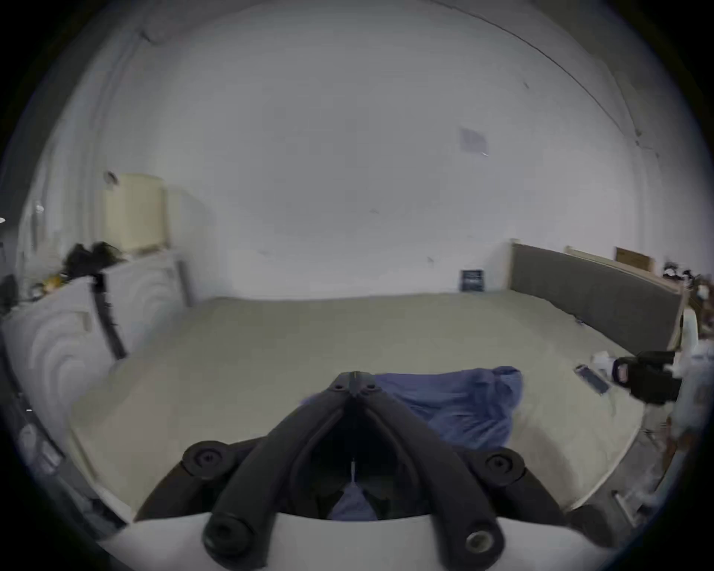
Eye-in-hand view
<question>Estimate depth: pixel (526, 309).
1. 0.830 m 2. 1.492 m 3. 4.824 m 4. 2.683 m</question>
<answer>1. 0.830 m</answer>
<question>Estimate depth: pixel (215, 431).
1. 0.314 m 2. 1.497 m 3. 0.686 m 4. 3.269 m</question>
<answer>1. 0.314 m</answer>
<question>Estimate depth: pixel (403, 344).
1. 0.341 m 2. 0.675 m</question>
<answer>2. 0.675 m</answer>
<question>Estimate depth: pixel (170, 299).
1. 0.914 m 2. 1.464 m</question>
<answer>1. 0.914 m</answer>
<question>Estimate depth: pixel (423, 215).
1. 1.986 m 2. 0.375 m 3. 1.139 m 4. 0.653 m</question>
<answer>3. 1.139 m</answer>
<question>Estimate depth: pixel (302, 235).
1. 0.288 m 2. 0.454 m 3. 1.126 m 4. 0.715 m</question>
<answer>3. 1.126 m</answer>
